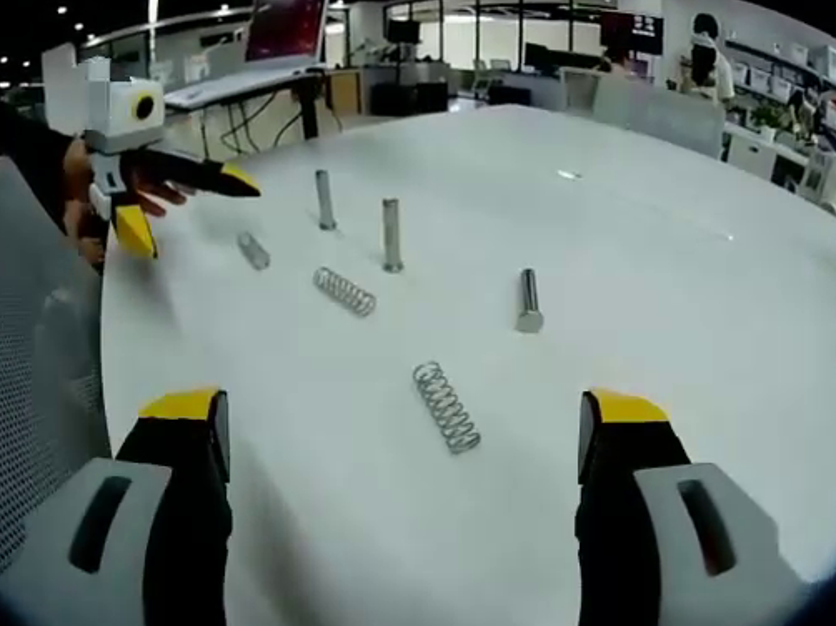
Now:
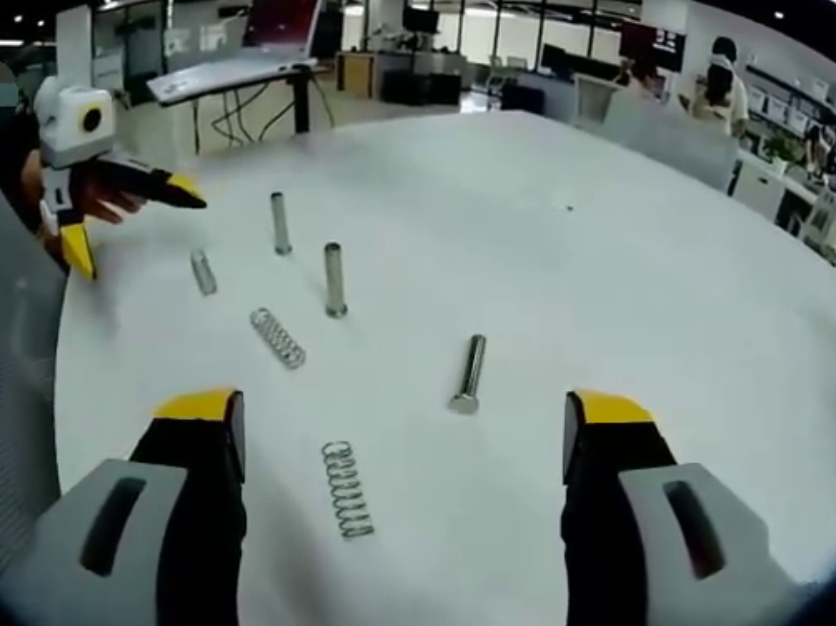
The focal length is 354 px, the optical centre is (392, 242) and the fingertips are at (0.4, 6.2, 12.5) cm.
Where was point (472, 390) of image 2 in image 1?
[534, 309]
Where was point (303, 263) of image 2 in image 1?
[350, 236]
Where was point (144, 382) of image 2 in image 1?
[207, 349]
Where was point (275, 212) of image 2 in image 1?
[319, 190]
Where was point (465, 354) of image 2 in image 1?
[520, 285]
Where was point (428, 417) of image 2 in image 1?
[501, 337]
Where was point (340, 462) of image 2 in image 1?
[434, 380]
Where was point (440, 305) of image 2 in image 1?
[485, 254]
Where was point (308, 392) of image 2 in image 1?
[384, 331]
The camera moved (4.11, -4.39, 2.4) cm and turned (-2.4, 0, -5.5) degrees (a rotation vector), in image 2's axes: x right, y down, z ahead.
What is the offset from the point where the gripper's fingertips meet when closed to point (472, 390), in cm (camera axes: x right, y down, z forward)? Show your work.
Same point in image 1: (534, 309)
Lens distortion: too large to triangulate
Estimated depth ≈ 19.3 cm
Right of the camera ≈ 4.7 cm
Down from the camera ≈ 8.8 cm
Offset = (right, down, depth) − fingertips = (4.7, 8.8, 19.3) − (0.4, 6.2, 12.5) = (4.3, 2.6, 6.8) cm
Between the fingers? no
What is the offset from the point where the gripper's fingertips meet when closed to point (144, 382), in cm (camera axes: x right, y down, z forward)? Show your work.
Same point in image 1: (207, 349)
Lens distortion: too large to triangulate
Estimated depth ≈ 18.1 cm
Right of the camera ≈ -16.7 cm
Down from the camera ≈ 9.4 cm
Offset = (right, down, depth) − fingertips = (-16.7, 9.4, 18.1) − (0.4, 6.2, 12.5) = (-17.1, 3.2, 5.6) cm
Between the fingers? no
